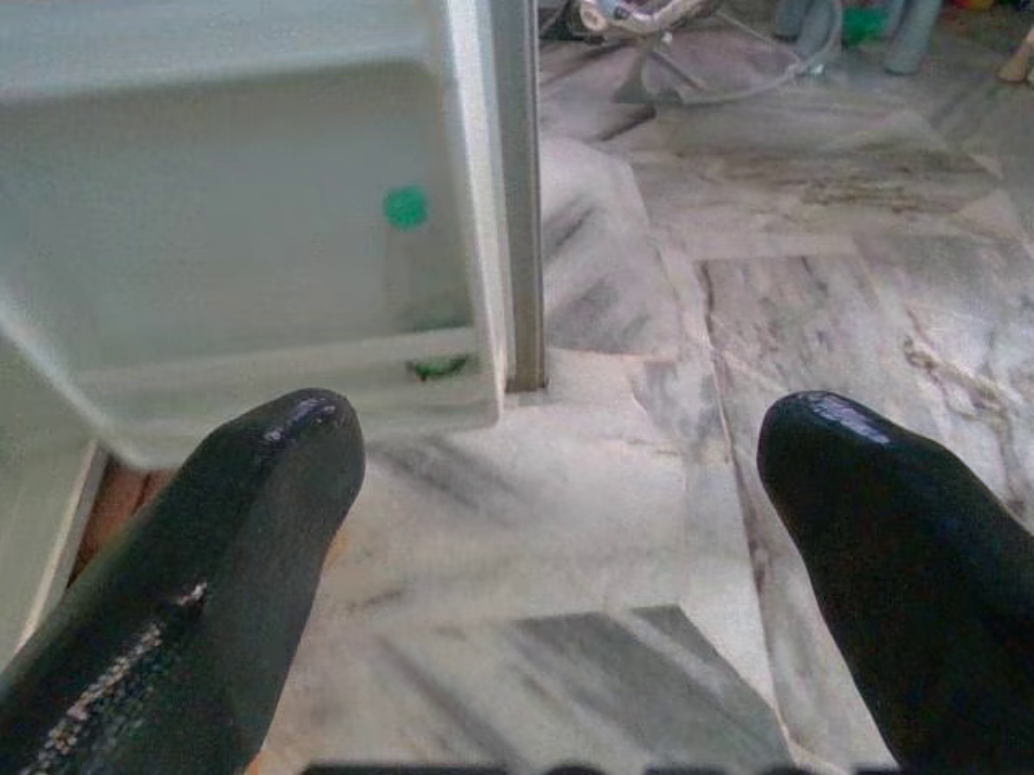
In camera terms, the target is the green cap seen at x=404, y=205: what left/right, up/down and forward/back move should the bottle seen at x=414, y=238 make to get there? Roughly is fine.
3 mm to the left; 17 mm up; 25 mm back
is the green cap seen at x=404, y=205 narrow enough for a gripper opening of 10 mm?
No
